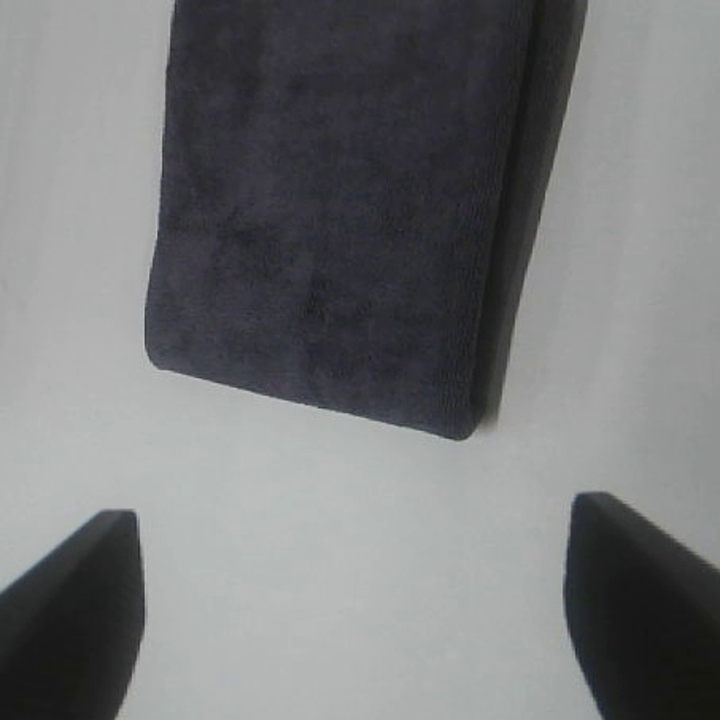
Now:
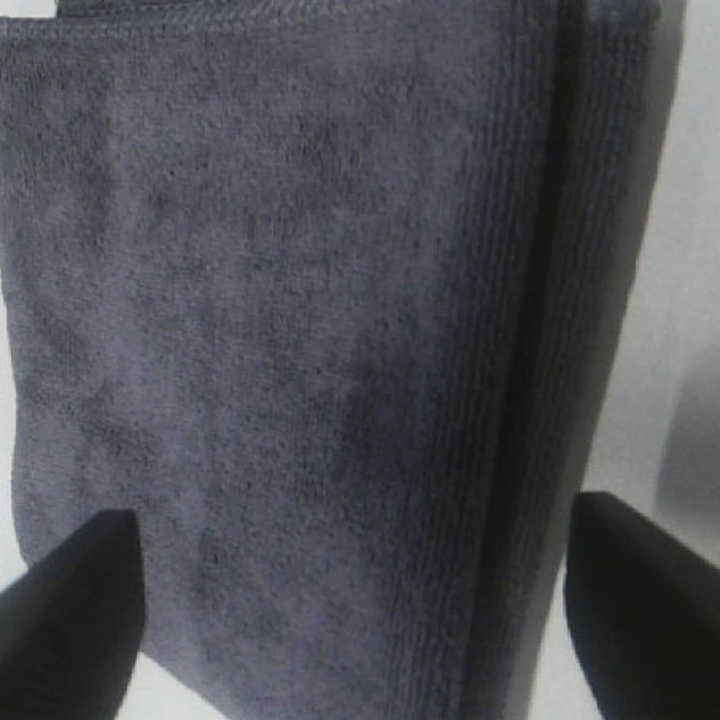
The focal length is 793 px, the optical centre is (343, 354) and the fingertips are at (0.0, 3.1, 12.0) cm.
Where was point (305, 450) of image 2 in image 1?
[389, 208]
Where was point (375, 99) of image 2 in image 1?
[442, 19]
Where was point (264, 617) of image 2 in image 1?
[360, 307]
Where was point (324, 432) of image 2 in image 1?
[402, 195]
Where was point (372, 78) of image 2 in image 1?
[441, 9]
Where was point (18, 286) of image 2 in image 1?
[178, 150]
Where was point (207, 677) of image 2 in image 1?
[308, 371]
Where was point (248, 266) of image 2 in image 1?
[356, 113]
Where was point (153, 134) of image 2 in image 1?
[294, 50]
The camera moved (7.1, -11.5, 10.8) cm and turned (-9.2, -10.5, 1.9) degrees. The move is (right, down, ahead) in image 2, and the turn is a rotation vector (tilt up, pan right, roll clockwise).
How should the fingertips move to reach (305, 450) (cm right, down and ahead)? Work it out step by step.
Same point in image 1: (389, 208)
Lens distortion: small
Without the rotation = (389, 208) rotated by (9.2, 10.5, -1.9) degrees = (536, 60)
Shift in y = 60 - 450 = -390 px
Pixels from centre = 60 - 354 = -294 px
Depth = (focal length * move down - pixels from centre * move ahead) / shift = (793 * (-11.5) - (-294) * 10.8) / (-390) = (-9119.5 - (-3175.2)) / (-390) = -5944.3 / (-390) = 15.2 cm
Right of the camera = (x - centre x) * depth / focal length = (305 - 343) * 15.2 / 793 = -0.7 cm
Down from the camera = (y - centre y) * depth / focal length = (450 - 354) * 15.2 / 793 = 1.8 cm
Offset = (right, down, depth) - fingertips = (-0.7, 1.8, 15.2) - (0.0, 3.1, 12.0) = (-0.7, -1.3, 3.2) cm
Between the fingers? no
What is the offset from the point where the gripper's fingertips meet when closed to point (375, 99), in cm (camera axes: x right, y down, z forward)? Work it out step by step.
Same point in image 1: (442, 19)
Lens distortion: small
Without the rotation = (442, 19) rotated by (9.2, 10.5, -1.9) degrees = (596, -169)
Shift in y = -169 - 99 = -268 px
Pixels from centre = -169 - 354 = -523 px
Depth = (focal length * move down - pixels from centre * move ahead) / shift = (793 * (-11.5) - (-523) * 10.8) / (-268) = (-9119.5 - (-5648.4)) / (-268) = -3471.1 / (-268) = 13.0 cm
Right of the camera = (x - centre x) * depth / focal length = (375 - 343) * 13.0 / 793 = 0.5 cm
Down from the camera = (y - centre y) * depth / focal length = (99 - 354) * 13.0 / 793 = -4.2 cm
Offset = (right, down, depth) - fingertips = (0.5, -4.2, 13.0) - (0.0, 3.1, 12.0) = (0.5, -7.3, 1.0) cm
Between the fingers? no
